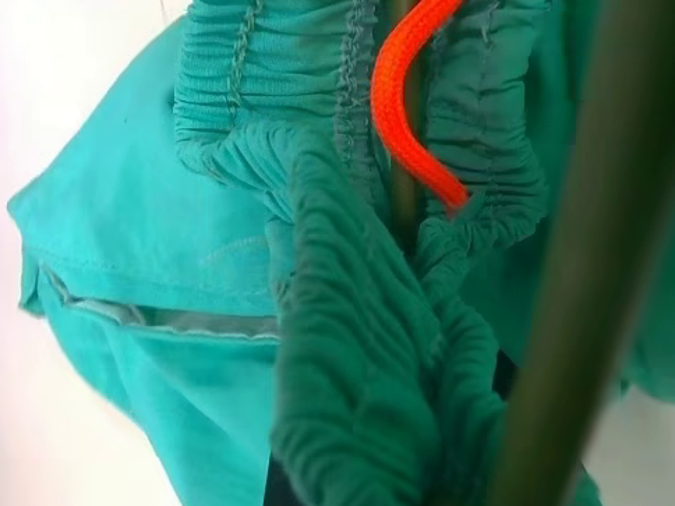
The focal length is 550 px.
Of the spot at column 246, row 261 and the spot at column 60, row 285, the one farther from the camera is the spot at column 60, row 285.
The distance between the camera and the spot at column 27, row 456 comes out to 0.302 m.
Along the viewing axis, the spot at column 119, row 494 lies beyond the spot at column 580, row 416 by 0.195 m.
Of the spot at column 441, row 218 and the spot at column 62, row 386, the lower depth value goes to the spot at column 441, row 218.
